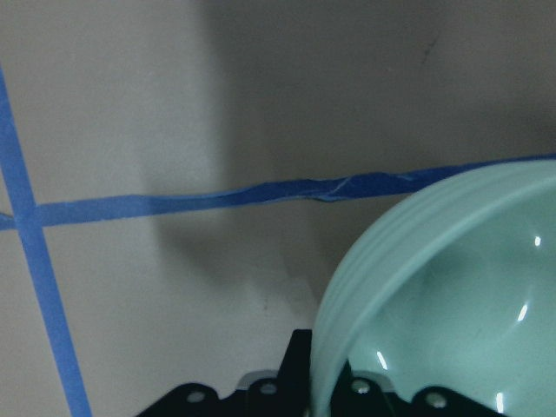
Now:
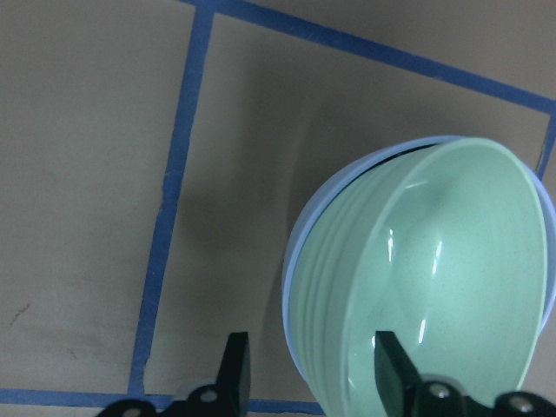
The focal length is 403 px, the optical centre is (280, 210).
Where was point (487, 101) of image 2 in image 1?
out of view
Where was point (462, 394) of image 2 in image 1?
on the gripper
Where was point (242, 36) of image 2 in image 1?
out of view
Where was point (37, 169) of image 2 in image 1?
out of view
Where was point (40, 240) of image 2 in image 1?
out of view
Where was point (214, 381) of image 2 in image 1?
on the gripper
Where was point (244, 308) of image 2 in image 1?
out of view
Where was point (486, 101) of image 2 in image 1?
out of view
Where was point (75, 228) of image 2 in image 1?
out of view
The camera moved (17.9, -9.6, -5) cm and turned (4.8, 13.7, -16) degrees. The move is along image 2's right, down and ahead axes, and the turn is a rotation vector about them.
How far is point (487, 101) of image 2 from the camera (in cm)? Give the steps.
Same point in image 1: out of view, so can't triangulate
Estimated depth ≈ 26.3 cm
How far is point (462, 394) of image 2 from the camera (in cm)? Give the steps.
Same point in image 1: it moves with the camera, so can't triangulate
Estimated depth ≈ 10.9 cm
